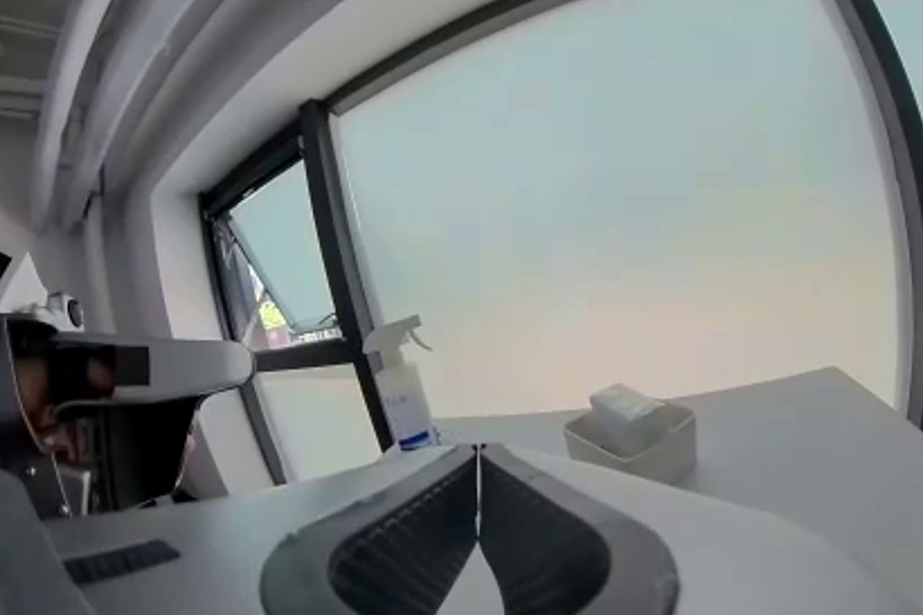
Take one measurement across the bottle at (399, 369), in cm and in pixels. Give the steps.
Actual size ≈ 17.6 cm
Endpoints: (389, 326), (417, 447)
Apparent size = √((417 - 389)² + (447 - 326)²) = 124 px
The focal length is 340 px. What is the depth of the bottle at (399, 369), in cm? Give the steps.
Distance = focal length · actual size / apparent size = 340 · 17.6 / 124 = 48.3 cm
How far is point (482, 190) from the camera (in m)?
0.960
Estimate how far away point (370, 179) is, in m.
1.107
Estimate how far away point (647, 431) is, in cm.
33.4
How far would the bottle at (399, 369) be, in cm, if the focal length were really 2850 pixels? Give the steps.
Distance = focal length · actual size / apparent size = 2850 · 17.6 / 124 = 404.5 cm
